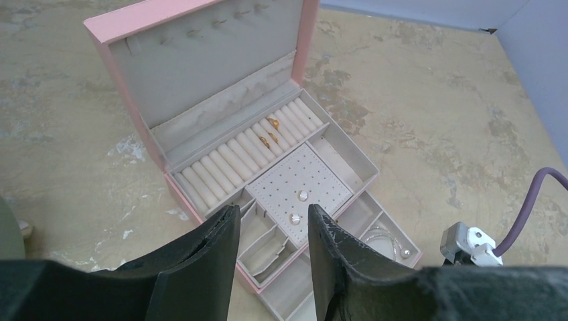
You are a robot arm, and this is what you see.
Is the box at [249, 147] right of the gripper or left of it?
left
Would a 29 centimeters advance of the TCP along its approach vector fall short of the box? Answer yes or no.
no
